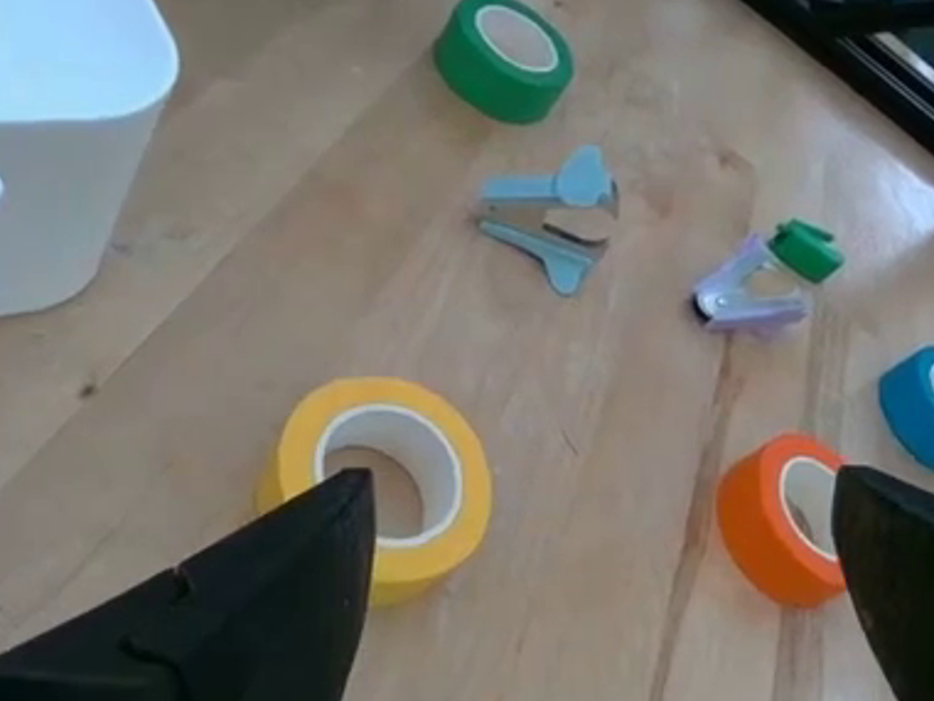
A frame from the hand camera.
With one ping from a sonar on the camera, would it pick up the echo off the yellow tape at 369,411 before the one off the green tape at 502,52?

yes

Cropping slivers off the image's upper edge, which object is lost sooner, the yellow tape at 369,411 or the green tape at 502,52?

the green tape

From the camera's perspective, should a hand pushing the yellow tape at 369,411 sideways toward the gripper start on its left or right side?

left

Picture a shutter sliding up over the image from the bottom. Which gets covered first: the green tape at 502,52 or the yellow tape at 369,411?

the yellow tape

